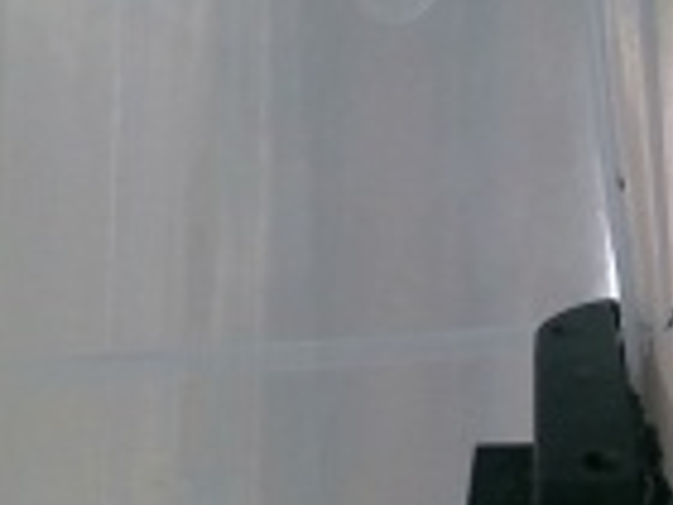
From where this photo was taken, how far away is the point at (281, 161) (cm)? Number only.
=> 25.0
Distance of the point at (290, 238) relative to the point at (281, 161) (cm)? Number only.
=> 1.8
How far does the camera sit from the point at (108, 132) (cm)? Number only.
=> 28.4
Need to know how much deeper the point at (362, 55) is than the point at (564, 473). [cm] Number only.
=> 15.9
Depth-wise, which is further back, the point at (358, 363) or the point at (93, 218)?
=> point at (93, 218)
Tell me the distance from the viewpoint to the point at (290, 238). [cm] Number only.
=> 24.6
